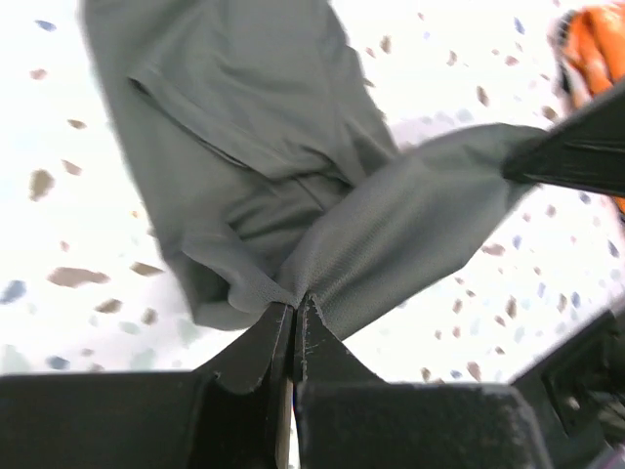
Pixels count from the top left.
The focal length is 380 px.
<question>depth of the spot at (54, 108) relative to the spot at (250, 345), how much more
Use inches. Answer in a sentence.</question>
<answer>The gap is 5.6 in.</answer>
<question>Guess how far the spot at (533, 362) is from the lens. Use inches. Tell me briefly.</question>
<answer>Around 14.9 in.</answer>
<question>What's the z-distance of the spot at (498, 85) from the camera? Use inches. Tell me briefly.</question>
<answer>15.1 in from the camera.</answer>
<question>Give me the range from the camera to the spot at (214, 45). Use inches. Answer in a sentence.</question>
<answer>That's 10.4 in.</answer>
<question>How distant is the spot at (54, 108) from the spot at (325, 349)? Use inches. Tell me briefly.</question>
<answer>Approximately 9.6 in.</answer>
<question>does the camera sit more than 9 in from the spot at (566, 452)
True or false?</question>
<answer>true</answer>
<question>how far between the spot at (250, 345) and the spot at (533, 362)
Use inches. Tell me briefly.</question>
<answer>About 15.0 in.</answer>
